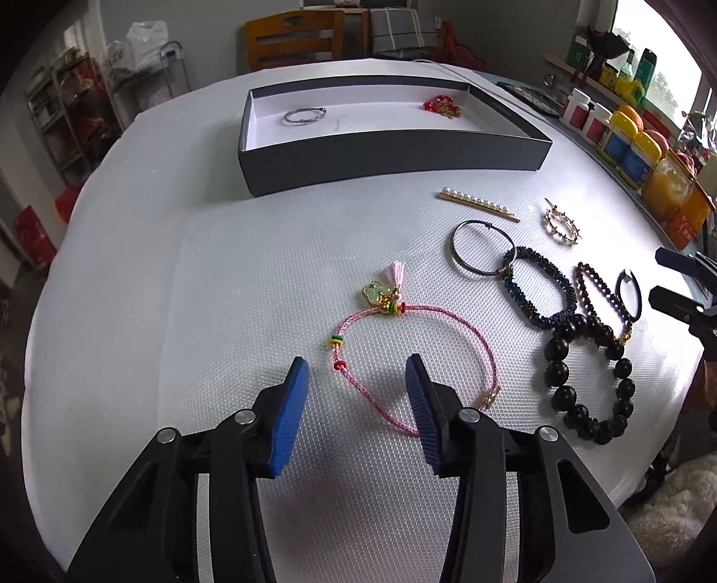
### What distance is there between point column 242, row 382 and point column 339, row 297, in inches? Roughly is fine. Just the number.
3

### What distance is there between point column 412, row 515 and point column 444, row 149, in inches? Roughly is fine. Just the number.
10

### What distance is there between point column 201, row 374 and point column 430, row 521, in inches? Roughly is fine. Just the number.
5

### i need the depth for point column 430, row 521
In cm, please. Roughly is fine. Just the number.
9

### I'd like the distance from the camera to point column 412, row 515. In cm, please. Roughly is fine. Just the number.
9

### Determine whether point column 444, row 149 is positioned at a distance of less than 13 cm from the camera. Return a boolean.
false

